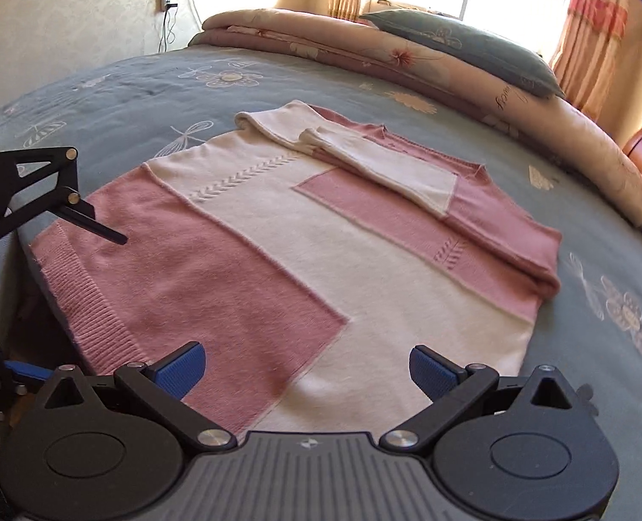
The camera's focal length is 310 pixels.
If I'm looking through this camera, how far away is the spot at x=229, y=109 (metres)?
0.501 metres
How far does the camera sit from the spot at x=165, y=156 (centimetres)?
34.4 centimetres
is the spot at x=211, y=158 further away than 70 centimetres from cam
nope
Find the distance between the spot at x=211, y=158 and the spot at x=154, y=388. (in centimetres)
34.4 centimetres
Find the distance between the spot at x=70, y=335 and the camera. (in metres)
0.175 metres
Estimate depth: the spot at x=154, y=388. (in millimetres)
70 millimetres
